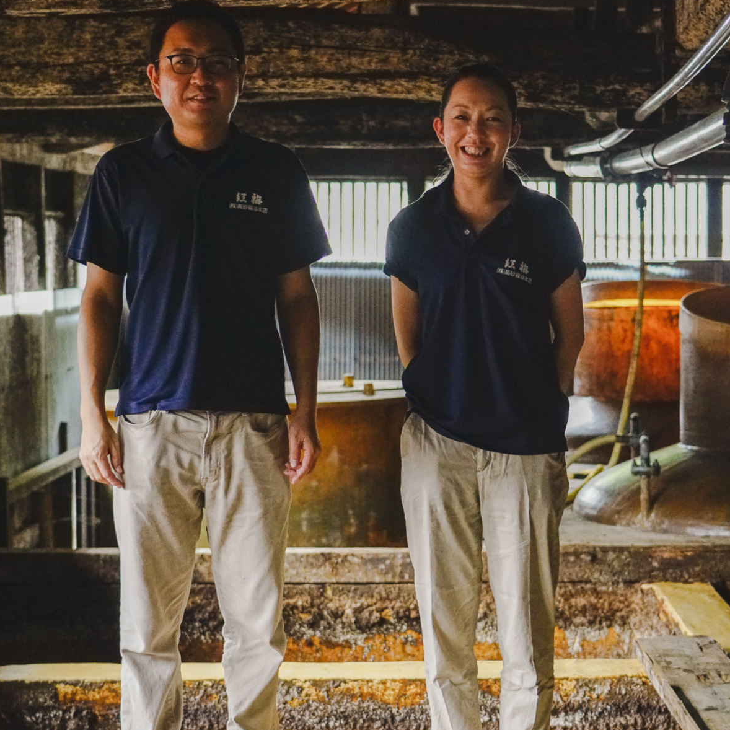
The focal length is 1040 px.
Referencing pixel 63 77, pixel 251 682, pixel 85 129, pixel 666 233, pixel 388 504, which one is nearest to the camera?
pixel 251 682

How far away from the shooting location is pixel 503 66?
229 inches

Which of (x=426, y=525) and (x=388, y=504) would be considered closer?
(x=426, y=525)

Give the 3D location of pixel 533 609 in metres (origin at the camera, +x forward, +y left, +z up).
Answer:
(2.58, -0.42, -0.60)

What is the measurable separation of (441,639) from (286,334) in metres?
0.85

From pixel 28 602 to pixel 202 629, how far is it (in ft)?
3.26

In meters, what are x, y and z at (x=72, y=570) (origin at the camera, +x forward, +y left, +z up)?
(5.68, 1.60, -1.12)

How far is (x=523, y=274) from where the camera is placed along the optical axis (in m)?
2.55

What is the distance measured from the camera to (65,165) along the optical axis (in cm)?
1031

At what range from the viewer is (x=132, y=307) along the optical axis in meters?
2.57

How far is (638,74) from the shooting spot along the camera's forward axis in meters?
5.78

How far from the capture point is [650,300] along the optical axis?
8.33 meters

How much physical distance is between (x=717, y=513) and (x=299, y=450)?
3642 mm

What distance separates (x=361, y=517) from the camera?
6427 mm

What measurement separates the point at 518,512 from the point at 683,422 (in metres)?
3.73

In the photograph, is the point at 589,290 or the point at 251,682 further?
the point at 589,290

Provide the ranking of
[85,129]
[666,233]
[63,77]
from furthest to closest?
[666,233], [85,129], [63,77]

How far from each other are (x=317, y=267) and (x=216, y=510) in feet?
31.8

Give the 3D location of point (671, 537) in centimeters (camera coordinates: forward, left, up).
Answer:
(560, -164, -92)

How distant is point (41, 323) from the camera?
390 inches

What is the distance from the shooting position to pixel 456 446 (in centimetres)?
255

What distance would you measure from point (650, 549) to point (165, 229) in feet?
12.3

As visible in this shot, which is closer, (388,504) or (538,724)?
(538,724)
